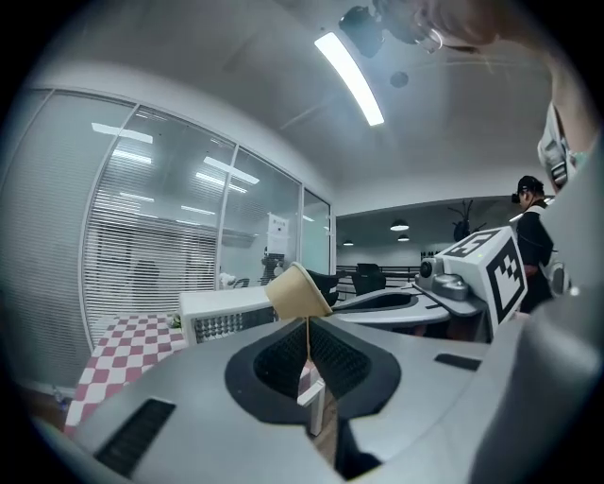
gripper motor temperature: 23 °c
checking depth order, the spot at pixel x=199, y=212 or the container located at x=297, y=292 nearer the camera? The container located at x=297, y=292
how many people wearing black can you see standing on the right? there's one person in black on the right.
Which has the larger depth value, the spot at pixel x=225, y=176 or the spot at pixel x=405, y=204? The spot at pixel x=405, y=204
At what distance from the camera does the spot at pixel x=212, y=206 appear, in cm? About 111 centimetres
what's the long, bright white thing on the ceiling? a ceiling light
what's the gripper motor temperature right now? the gripper motor is at 23 °c.
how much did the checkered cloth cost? can't tell from a photo
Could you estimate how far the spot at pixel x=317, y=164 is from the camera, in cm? About 238 centimetres
